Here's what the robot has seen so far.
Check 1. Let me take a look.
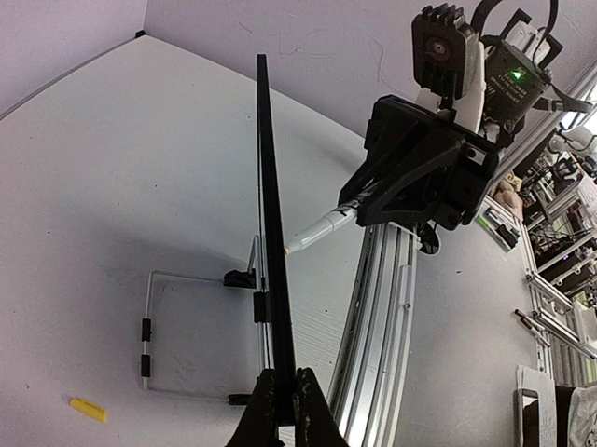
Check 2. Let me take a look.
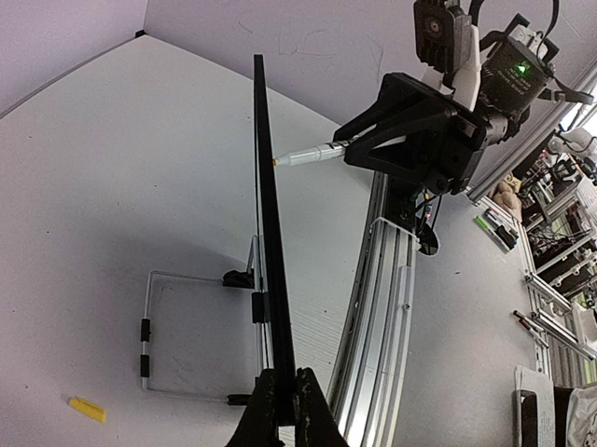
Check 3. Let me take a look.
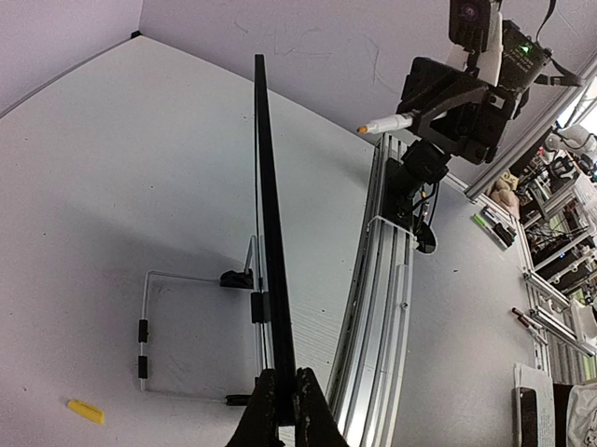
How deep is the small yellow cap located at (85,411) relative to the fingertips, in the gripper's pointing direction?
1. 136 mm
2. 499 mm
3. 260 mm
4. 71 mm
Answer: 4. 71 mm
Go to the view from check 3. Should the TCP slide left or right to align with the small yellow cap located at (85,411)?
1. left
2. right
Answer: 1. left
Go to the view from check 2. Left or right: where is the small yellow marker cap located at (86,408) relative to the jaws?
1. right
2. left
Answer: 2. left
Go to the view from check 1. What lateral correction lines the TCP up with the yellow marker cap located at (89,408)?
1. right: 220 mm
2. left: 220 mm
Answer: 2. left: 220 mm
